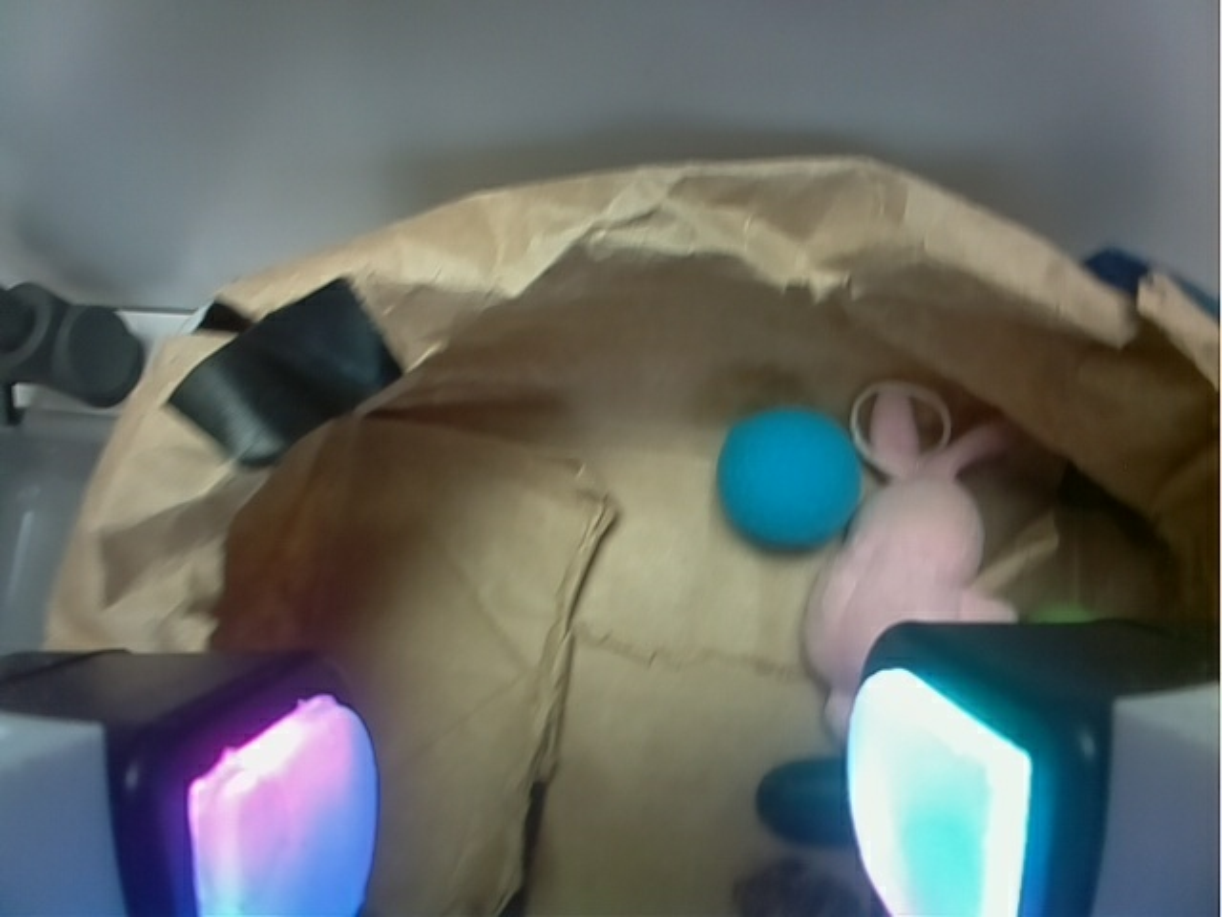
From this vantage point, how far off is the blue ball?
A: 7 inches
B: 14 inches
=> A
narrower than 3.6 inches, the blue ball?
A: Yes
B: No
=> A
